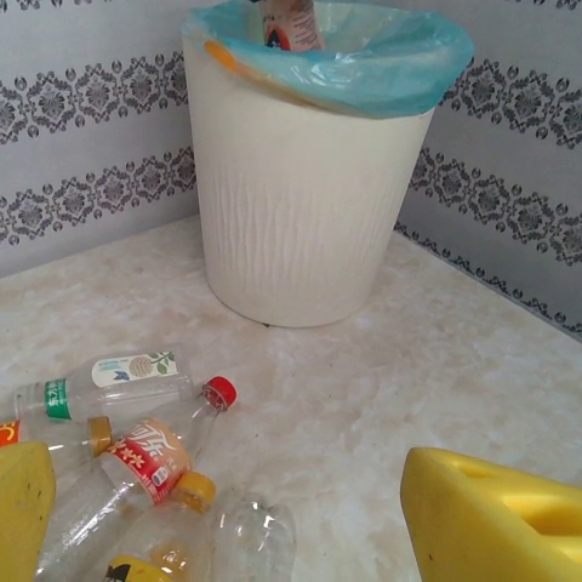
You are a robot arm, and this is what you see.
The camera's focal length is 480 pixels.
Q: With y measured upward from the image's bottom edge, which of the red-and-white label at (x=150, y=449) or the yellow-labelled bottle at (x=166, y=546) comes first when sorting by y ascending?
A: The yellow-labelled bottle
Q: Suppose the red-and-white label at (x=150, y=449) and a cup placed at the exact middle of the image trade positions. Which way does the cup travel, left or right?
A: Left
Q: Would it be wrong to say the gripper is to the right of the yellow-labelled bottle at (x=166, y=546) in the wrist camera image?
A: No
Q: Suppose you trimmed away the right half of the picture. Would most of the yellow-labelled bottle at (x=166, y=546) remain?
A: Yes
